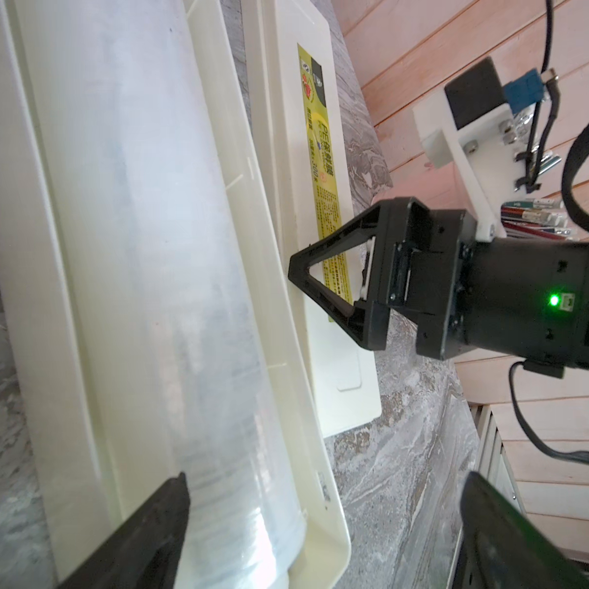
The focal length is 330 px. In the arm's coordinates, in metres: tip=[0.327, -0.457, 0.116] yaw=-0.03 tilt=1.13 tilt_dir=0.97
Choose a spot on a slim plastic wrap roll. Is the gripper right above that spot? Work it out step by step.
Slim plastic wrap roll: at (180, 395)
Spot straight below the gripper: (260, 482)
Offset right in the image ≈ -0.032 m
Offset up in the image ≈ 0.024 m
Image right, in the arm's axes = (cos(yaw), sin(yaw)) = (cos(-0.03), sin(-0.03)) = (1.000, -0.030)
Image up, in the arm's axes = (-sin(yaw), cos(yaw)) = (0.030, 1.000)
Move = offset right × image right + offset up × image up = -0.032 × (1.000, -0.030) + 0.024 × (0.030, 1.000) = (-0.031, 0.025) m
New position = tip + move = (0.327, -0.457) + (-0.031, 0.025) = (0.296, -0.432) m
Distance to move = √((-0.031)² + 0.025²) = 0.040 m
Lined up (within 0.02 m)? 0.040 ≥ 0.02, so no
